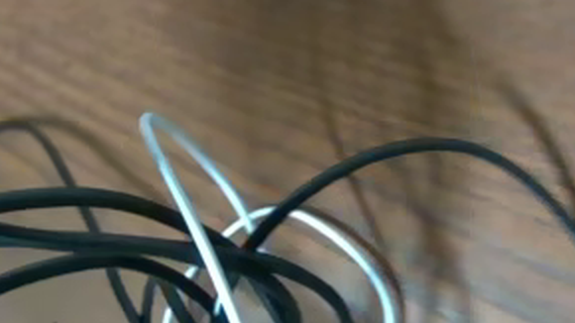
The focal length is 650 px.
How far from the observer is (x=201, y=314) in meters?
0.272

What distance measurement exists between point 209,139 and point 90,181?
0.071 meters

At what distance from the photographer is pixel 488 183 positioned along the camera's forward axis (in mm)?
238

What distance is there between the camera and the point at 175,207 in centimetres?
30.2

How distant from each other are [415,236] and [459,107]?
53 millimetres

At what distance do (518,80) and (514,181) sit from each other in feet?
0.124

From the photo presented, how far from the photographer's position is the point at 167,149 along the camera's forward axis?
0.306 metres

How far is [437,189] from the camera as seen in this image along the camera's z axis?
0.247 m

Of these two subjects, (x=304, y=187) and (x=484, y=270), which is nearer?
(x=484, y=270)

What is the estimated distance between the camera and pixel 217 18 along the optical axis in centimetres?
30.1

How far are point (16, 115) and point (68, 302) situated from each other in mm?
103

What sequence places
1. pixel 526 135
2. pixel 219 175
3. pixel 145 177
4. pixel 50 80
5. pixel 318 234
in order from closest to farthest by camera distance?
pixel 526 135 < pixel 318 234 < pixel 219 175 < pixel 145 177 < pixel 50 80

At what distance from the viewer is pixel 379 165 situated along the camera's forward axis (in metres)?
0.259

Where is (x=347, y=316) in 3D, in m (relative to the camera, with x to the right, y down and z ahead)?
(0.025, 0.063, 0.256)

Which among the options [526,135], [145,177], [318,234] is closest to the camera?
[526,135]

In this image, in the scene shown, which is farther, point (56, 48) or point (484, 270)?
point (56, 48)

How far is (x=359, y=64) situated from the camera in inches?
10.53

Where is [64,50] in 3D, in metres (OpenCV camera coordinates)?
(-0.112, -0.055, 0.341)

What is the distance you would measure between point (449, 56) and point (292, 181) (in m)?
0.082

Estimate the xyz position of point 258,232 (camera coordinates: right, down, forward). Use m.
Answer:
(-0.011, 0.030, 0.269)

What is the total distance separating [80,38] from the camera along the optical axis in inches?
13.29

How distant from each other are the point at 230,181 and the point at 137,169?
52 mm
